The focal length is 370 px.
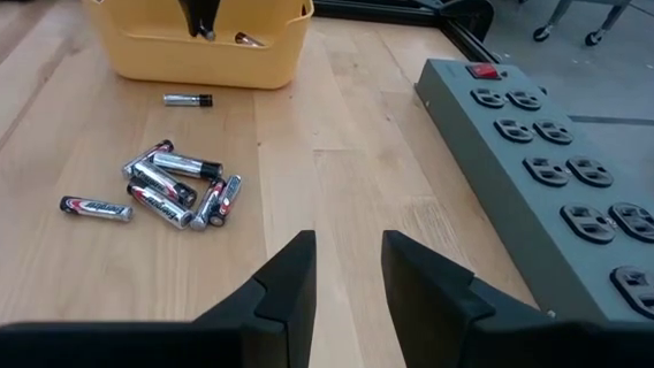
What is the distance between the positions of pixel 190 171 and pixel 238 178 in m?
0.036

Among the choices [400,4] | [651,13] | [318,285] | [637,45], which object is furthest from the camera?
[651,13]

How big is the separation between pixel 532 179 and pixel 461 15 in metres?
0.408

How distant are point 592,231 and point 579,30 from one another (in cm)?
412.4

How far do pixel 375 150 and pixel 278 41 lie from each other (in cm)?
13.0

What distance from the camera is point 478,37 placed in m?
0.608

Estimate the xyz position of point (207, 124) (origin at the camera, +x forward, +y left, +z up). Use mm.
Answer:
(320, 104, 52)

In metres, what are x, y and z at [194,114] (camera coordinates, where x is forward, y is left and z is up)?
(0.327, 0.119, 0.062)

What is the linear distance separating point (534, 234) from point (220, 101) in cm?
27.9

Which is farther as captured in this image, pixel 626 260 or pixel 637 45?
pixel 637 45

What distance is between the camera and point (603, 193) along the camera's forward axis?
10.88 inches

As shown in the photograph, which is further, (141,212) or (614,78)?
(614,78)

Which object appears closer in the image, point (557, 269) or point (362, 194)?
point (557, 269)

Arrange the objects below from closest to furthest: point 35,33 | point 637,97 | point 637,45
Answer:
1. point 35,33
2. point 637,97
3. point 637,45

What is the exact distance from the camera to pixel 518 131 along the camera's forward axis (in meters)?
0.315

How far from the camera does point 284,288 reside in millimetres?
70

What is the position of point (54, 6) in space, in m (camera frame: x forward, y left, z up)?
(0.432, 0.328, 0.214)

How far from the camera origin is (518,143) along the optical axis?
30.8 centimetres

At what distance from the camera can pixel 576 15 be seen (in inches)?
148.19

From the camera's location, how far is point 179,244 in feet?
0.756

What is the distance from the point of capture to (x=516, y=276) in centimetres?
26.0

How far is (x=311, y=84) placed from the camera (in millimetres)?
398

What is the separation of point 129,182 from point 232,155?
7.7 centimetres
